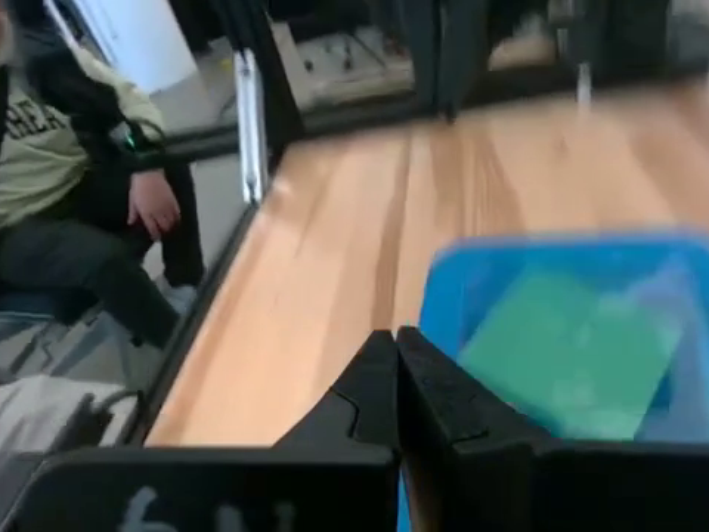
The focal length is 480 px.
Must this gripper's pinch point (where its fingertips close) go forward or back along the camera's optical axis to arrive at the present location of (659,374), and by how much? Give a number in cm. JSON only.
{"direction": "forward", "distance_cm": 8.5}

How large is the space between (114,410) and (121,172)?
1.374ft

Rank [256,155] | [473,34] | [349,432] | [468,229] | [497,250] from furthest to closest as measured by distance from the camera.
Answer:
1. [256,155]
2. [468,229]
3. [497,250]
4. [473,34]
5. [349,432]

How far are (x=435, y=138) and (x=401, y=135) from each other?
41 millimetres

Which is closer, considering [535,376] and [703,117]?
[535,376]

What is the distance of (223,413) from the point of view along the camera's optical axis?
284mm

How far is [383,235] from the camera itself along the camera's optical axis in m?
0.38

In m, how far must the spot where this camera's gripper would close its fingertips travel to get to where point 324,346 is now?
0.20

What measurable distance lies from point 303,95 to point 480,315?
461mm

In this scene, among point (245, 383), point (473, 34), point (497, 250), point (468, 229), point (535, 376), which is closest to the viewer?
point (473, 34)

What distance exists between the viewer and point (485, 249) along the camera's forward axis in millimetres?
247

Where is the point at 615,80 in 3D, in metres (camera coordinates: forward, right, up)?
(0.463, 0.250, 0.178)

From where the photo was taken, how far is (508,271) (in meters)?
0.24

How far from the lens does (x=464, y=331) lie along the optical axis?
0.23 meters

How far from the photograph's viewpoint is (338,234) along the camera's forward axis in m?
0.40

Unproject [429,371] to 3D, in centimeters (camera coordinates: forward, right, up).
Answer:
(8.2, 1.3, -1.8)

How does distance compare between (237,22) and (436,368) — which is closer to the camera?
(436,368)

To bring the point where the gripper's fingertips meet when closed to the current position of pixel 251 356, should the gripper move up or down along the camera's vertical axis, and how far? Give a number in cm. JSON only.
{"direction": "down", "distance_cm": 4.1}

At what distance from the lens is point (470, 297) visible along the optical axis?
241mm

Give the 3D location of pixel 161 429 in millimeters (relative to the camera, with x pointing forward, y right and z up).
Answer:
(286, -117, -99)

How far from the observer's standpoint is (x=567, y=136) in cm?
42.1

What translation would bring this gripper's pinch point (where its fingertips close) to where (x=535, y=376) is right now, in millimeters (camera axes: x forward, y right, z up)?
(97, 69, -28)

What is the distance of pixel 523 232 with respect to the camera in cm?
34.0

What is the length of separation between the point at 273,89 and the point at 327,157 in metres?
0.10

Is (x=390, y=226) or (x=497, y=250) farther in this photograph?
(x=390, y=226)

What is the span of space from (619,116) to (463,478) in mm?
454

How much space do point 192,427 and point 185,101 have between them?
3.68 m
